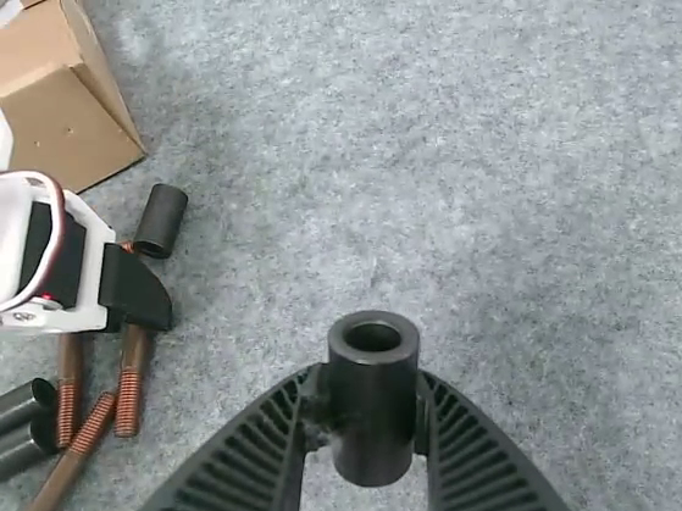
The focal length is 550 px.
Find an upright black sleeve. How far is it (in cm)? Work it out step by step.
Pixel: (371, 396)
Endpoints: (299, 395), (416, 400)
Span in the image = sqrt((416 - 299)**2 + (400 - 395)**2) = 117 px
True span ~ 2.4 cm
Depth = focal length * true span / span in the image = 550 * 2.4 / 117 = 11.3 cm
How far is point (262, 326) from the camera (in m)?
0.26
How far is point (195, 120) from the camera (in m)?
0.32
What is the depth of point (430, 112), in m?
0.30
